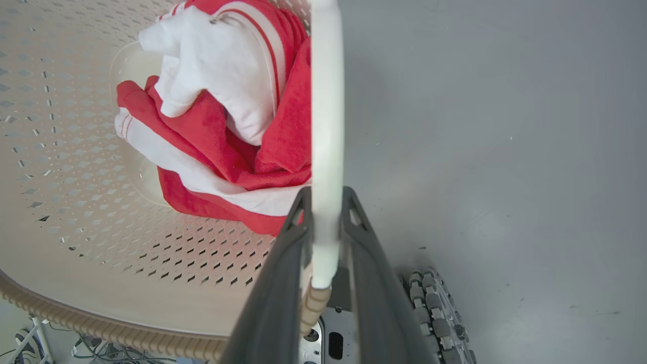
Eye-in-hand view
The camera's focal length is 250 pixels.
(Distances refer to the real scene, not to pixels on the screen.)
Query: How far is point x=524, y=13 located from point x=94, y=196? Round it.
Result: I'd say 58cm.
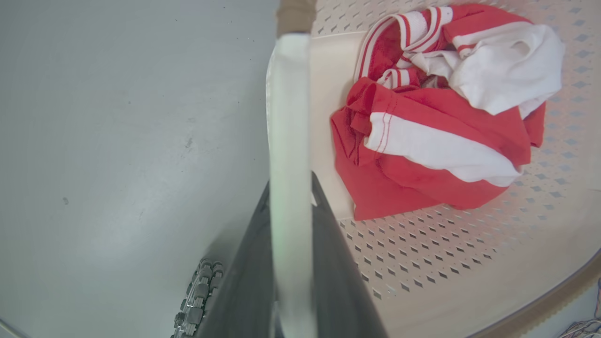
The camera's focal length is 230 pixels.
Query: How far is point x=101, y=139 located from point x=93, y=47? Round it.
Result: I'd say 15cm.
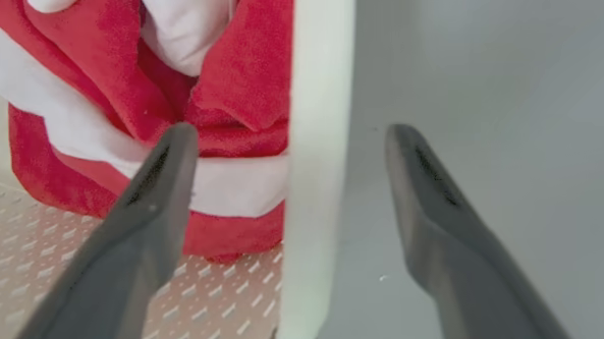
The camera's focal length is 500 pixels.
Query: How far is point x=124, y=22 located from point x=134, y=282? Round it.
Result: I'd say 14cm.
